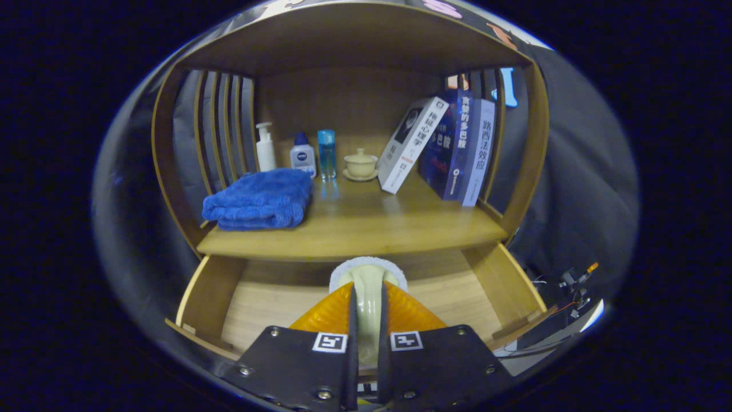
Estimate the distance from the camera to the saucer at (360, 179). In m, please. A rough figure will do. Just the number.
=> 0.43
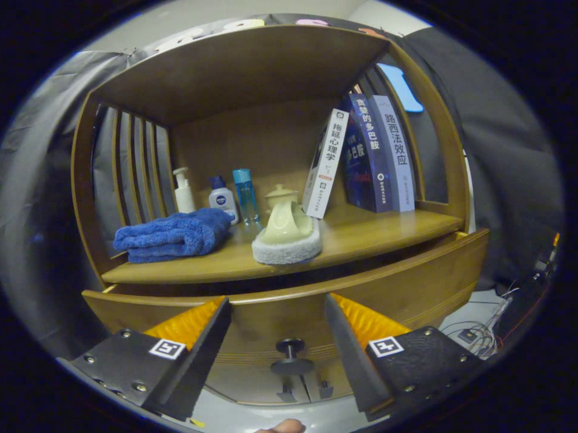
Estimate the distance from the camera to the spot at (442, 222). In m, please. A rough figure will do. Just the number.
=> 0.21
